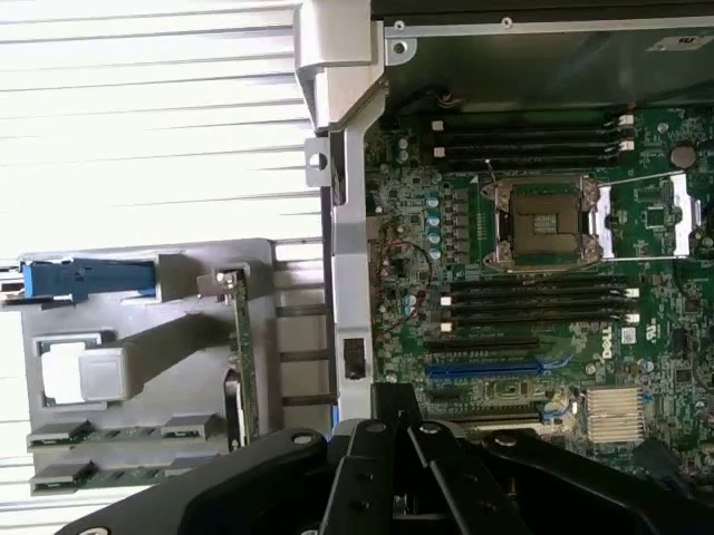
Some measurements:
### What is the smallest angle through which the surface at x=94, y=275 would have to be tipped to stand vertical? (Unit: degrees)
0 deg

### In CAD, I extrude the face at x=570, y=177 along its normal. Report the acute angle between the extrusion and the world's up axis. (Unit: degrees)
7 deg

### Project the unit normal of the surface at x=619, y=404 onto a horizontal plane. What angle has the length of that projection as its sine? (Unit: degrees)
2 deg

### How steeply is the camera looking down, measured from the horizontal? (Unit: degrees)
89 deg

